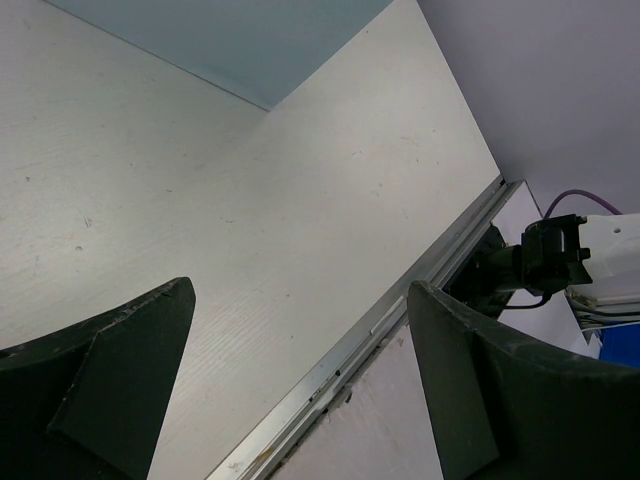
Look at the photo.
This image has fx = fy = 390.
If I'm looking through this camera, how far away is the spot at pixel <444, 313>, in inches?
It's 4.2 in away.
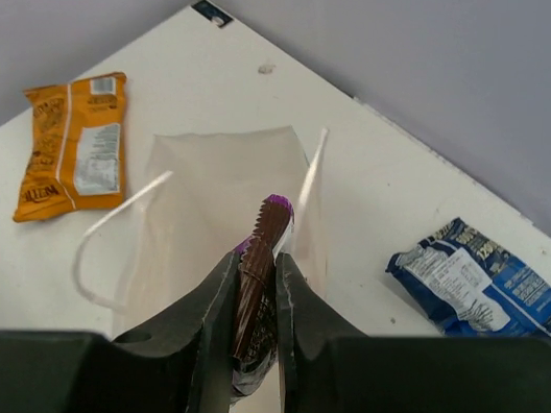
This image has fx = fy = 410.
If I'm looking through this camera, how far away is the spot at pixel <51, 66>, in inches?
It's 30.9 in away.
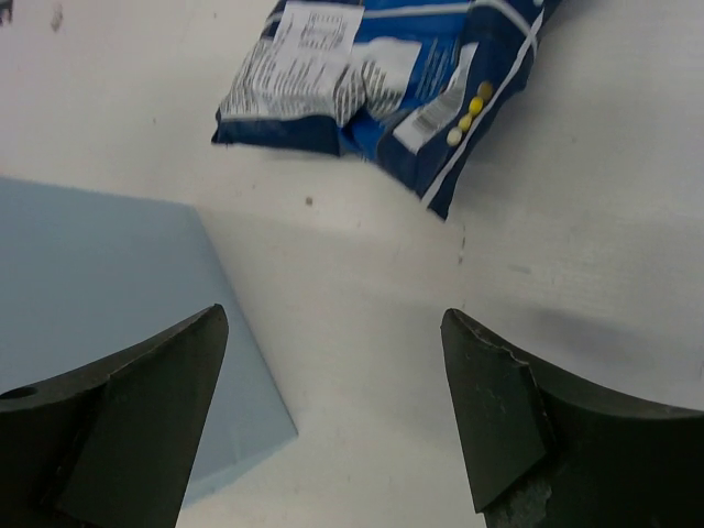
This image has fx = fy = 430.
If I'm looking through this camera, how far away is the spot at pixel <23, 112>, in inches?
It's 22.3 in away.
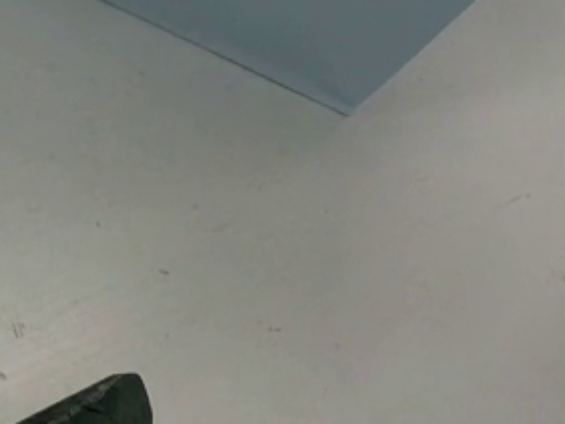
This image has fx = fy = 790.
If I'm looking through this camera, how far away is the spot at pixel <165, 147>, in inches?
It's 15.1 in away.
